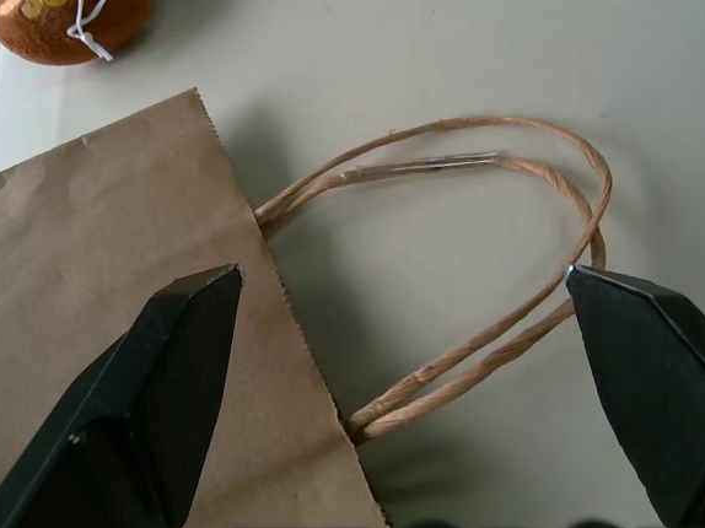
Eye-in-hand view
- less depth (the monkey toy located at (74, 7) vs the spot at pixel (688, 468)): spot at pixel (688, 468)
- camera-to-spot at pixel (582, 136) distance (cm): 15.3
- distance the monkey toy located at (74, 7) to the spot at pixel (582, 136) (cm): 21.9
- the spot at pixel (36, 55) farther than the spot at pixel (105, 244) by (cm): 6.3
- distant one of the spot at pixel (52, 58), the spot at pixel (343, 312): spot at pixel (52, 58)
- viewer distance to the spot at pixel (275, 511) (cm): 11.0
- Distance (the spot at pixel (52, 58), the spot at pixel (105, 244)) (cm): 12.5
